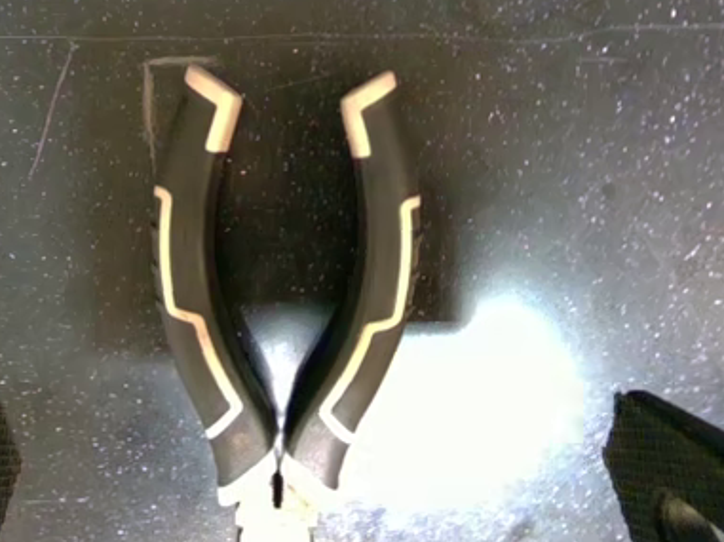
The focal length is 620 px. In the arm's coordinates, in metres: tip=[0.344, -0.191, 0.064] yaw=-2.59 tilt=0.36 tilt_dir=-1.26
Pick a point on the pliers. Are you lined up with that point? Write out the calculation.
Pliers: at (278, 466)
Going straight down, the gripper lands at: (293, 332)
Error right in the picture ≈ -0.003 m
Error up in the picture ≈ -0.028 m
Picture right, in the arm's axes = (cos(yaw), sin(yaw)) = (cos(-2.59), sin(-2.59)) = (-0.852, -0.524)
Picture up, in the arm's axes = (-sin(yaw), cos(yaw)) = (0.524, -0.852)
Move = error right * picture right + error up * picture up = -0.003 * (-0.852, -0.524) + (-0.028) * (0.524, -0.852) = (-0.012, 0.025) m
New position = tip + move = (0.344, -0.191) + (-0.012, 0.025) = (0.332, -0.166) m
Distance to move = sqrt((-0.012)^2 + 0.025^2) = 0.028 m
Lined up (within 0.02 m)? 0.028 >= 0.02, so no
